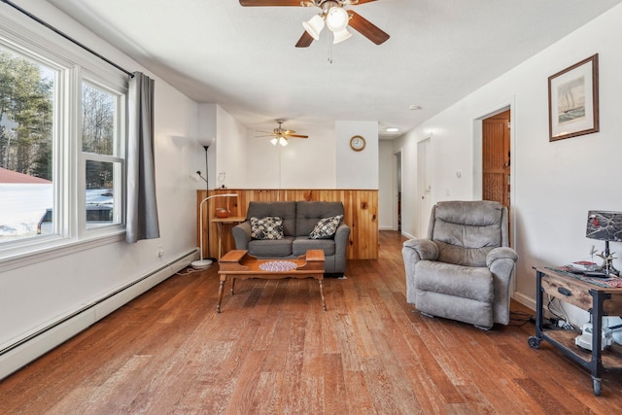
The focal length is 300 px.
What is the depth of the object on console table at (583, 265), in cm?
198.2
